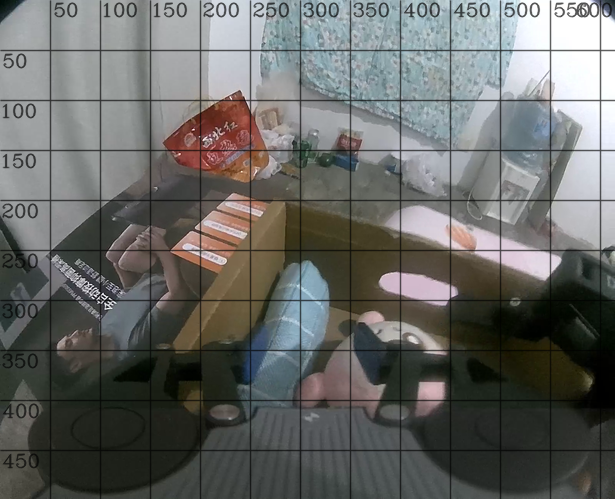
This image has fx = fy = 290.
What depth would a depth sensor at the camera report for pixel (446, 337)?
28.2 centimeters
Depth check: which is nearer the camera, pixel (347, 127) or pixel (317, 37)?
pixel (317, 37)
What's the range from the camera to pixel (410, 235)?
22.5 centimeters
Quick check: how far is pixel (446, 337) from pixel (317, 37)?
155.2 centimeters
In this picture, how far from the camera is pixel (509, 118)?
122.8 centimeters
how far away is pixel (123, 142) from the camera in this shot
89.6 centimeters
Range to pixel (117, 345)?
28.2 centimeters
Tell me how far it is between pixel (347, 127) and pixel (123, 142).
119.1 centimeters
